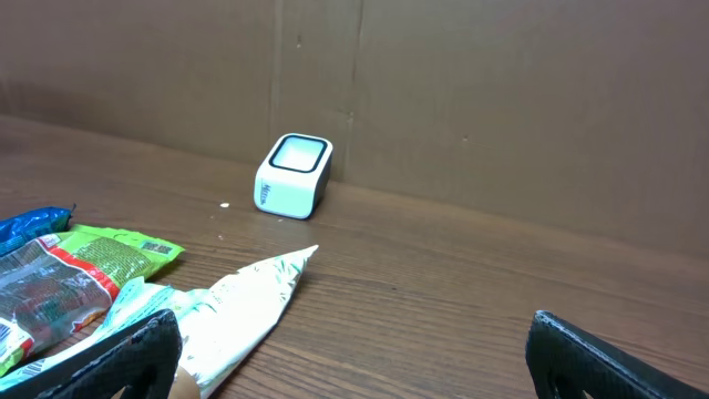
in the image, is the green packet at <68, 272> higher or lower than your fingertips In the image, the green packet at <68, 272> appears higher than the fingertips.
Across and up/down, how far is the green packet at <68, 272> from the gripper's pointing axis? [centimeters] You'd move 25.4 cm left and 12.1 cm down.
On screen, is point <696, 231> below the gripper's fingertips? No.
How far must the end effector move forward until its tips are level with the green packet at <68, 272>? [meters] Roughly 0.188 m.
